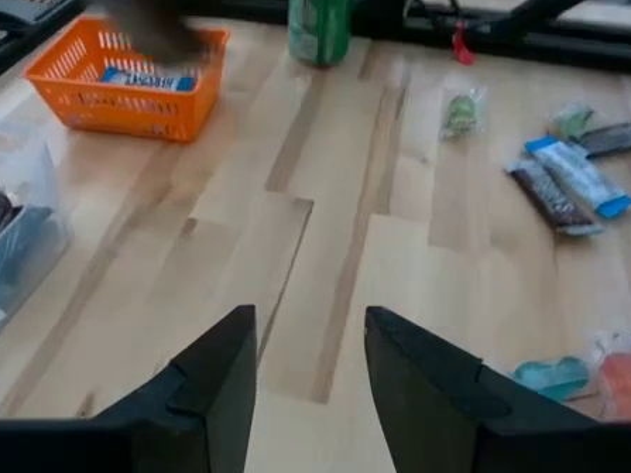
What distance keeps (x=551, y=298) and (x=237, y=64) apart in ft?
1.212

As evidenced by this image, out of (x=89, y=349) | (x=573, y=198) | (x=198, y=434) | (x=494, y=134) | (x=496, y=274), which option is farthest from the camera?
(x=494, y=134)

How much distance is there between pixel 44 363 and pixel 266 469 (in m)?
0.143

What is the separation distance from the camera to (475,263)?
1.081 ft

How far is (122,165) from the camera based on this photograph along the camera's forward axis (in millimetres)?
370

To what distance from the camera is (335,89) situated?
1.525 ft

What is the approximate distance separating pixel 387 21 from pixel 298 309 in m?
0.384

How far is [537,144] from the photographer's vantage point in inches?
16.23

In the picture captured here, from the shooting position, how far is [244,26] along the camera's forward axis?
1.789 ft

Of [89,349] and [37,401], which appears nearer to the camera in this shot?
[37,401]

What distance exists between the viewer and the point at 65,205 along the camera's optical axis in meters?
0.336

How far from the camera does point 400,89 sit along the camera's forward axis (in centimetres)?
47.1

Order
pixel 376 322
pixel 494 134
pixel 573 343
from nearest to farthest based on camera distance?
pixel 376 322
pixel 573 343
pixel 494 134

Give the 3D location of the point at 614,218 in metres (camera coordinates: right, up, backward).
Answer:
(0.226, 0.014, -0.368)

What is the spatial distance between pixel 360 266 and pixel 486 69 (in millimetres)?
309

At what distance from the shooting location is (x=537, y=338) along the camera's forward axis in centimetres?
29.3

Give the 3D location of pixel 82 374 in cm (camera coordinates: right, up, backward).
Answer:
(-13.5, -8.0, -25.0)

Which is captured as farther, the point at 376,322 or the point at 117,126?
the point at 117,126

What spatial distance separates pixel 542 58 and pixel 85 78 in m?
0.478

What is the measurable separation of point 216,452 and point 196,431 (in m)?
0.011

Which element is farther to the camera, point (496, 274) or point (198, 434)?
point (496, 274)

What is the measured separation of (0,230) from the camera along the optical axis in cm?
26.7

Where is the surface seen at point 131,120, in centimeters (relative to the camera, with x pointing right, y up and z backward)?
(-15.6, 9.9, -37.7)
